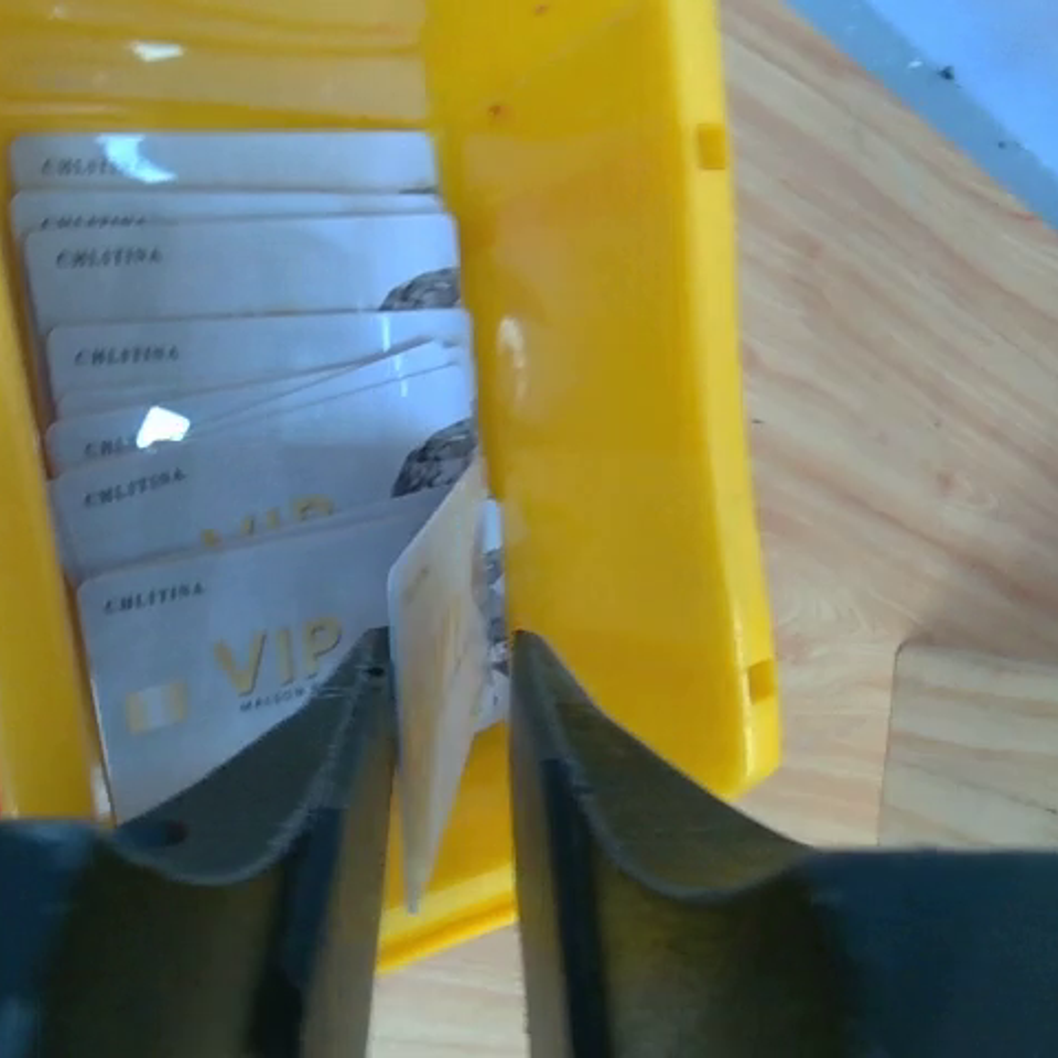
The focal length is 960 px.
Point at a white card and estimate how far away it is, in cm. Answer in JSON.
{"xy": [95, 159], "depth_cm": 17.3}
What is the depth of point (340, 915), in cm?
8.5
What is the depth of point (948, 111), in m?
0.292
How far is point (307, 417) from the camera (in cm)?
18.9
